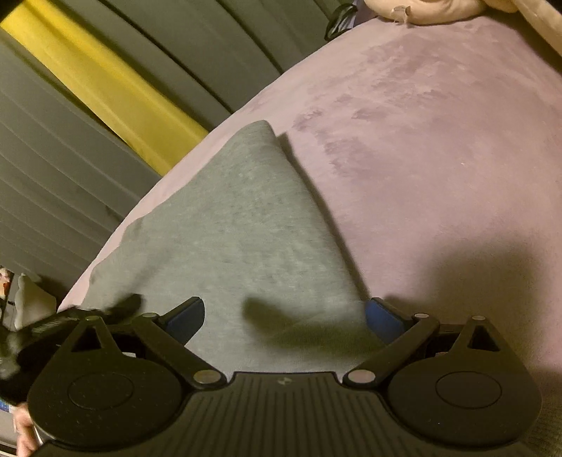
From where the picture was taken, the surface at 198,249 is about 23.3 centimeters away.
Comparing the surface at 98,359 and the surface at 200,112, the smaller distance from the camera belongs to the surface at 98,359.
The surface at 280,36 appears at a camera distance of 82.4 centimeters.
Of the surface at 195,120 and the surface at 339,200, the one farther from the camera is the surface at 195,120.
